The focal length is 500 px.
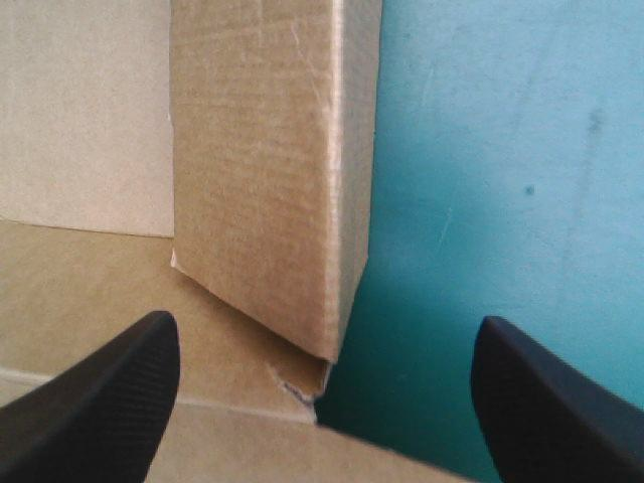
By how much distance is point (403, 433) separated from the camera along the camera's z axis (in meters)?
0.248

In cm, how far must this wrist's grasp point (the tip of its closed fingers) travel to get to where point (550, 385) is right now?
5.2

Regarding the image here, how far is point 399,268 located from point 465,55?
3.92 inches

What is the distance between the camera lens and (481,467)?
0.243 meters

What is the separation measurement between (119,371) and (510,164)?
0.602 ft

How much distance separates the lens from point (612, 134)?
20.9 cm

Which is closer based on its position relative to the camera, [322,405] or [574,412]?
[574,412]

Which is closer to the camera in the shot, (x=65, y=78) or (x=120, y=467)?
(x=120, y=467)

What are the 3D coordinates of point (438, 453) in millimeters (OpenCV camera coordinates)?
(58, 116, 246)

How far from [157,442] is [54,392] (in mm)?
36

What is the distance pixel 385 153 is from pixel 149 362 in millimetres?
155

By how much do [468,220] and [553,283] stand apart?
1.81 inches

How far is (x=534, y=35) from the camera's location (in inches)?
8.27

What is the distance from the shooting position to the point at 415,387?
24.4 cm

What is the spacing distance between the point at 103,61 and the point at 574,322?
0.838 ft

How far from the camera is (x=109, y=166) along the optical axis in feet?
0.849

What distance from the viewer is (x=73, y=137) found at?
0.854ft

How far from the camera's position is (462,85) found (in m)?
0.219

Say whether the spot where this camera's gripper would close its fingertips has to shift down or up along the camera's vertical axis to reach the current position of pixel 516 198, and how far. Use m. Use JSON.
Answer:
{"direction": "up", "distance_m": 0.041}

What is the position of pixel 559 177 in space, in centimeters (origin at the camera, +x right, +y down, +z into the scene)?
(10.3, -1.7, 21.6)

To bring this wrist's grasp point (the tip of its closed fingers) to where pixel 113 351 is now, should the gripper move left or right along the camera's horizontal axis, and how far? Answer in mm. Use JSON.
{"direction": "left", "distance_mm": 41}

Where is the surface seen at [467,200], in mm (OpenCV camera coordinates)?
(66, -8, 226)

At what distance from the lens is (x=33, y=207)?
27.2cm

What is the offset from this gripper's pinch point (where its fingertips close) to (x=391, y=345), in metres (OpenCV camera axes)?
(0.033, 0.030, 0.121)

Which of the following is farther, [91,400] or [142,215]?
[142,215]
